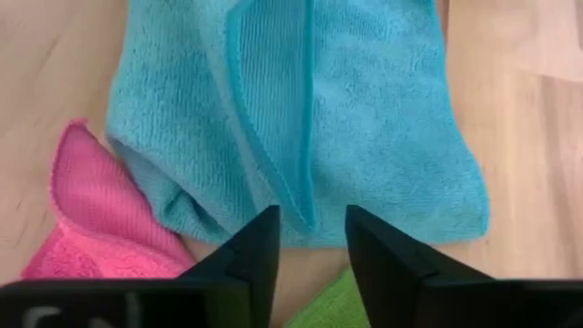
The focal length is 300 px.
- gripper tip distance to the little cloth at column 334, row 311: 5.0 centimetres.
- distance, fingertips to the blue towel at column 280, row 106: 7.2 centimetres.
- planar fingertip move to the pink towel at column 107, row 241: Left 8.6 centimetres, down 1.7 centimetres.
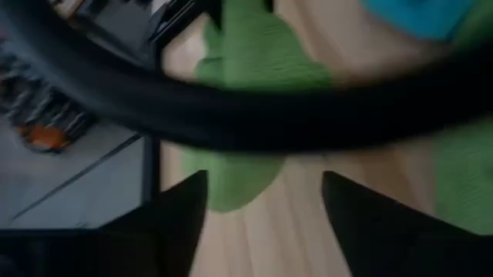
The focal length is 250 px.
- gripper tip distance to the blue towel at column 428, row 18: 18.0 centimetres.
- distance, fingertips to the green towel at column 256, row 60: 5.3 centimetres.
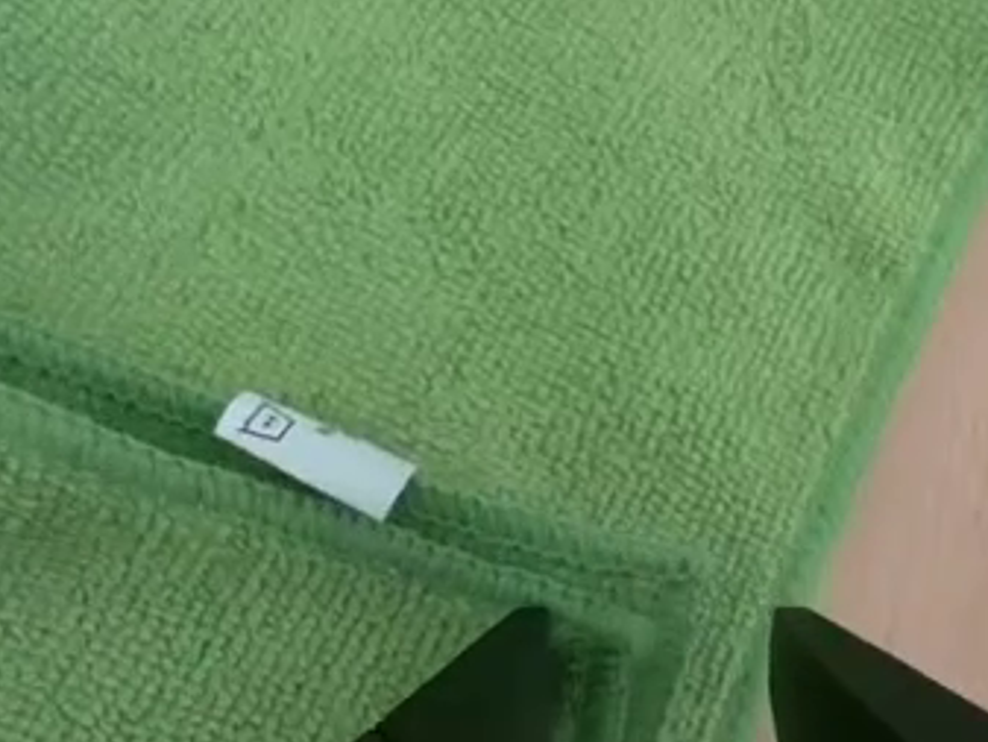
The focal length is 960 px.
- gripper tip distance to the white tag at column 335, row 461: 4.7 centimetres.
